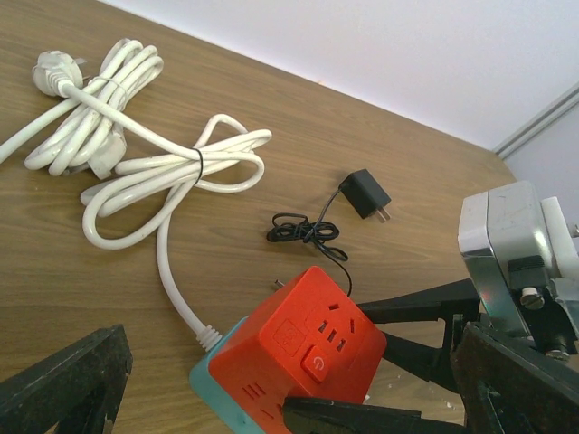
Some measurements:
Q1. Of the statements the black plug is nearer or the red cube socket is nearer, regarding closeness to the lens, which one is an error?
A1. the black plug is nearer

Q2. If they were exactly equal in size, which would fill more of the frame: the black plug or the red cube socket?
A2. the red cube socket

